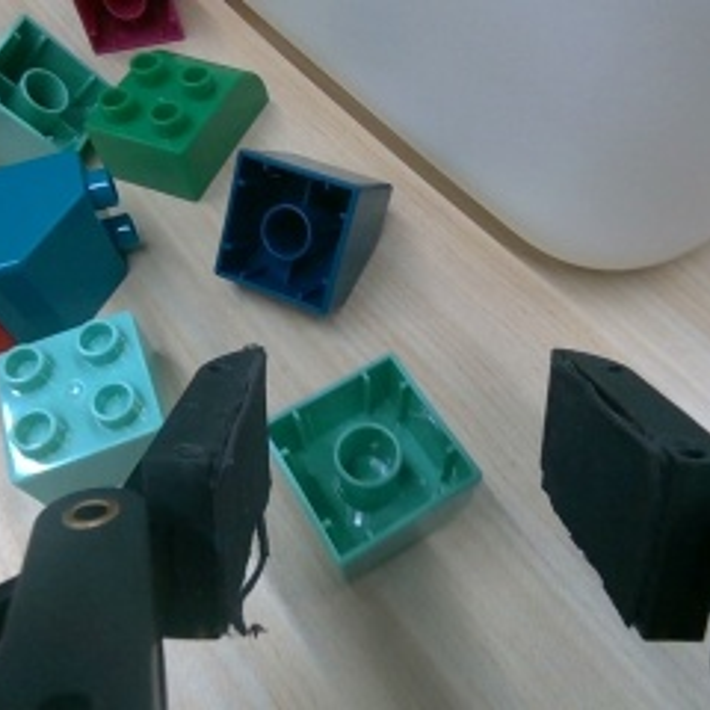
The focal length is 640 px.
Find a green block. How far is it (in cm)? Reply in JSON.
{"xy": [170, 122], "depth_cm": 16.7}
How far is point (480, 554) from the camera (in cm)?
13.4
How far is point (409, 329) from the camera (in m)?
0.161
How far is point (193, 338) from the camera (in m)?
0.163
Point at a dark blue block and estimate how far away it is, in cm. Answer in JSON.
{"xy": [306, 214], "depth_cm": 15.1}
